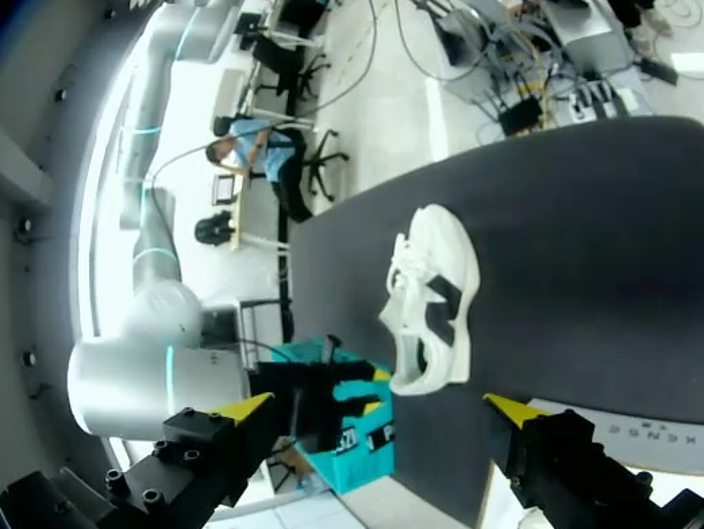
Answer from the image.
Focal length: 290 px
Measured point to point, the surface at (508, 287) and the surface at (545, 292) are 6cm apart.
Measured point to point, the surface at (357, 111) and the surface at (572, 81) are 177cm apart.
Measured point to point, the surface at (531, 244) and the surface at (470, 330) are 16cm apart.
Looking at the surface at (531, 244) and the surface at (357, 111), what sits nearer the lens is the surface at (531, 244).
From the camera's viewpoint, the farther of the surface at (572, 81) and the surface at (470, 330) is the surface at (572, 81).
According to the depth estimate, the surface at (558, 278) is 28cm from the camera.
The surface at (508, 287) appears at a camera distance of 35cm.
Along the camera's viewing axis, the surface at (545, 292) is 30cm out.
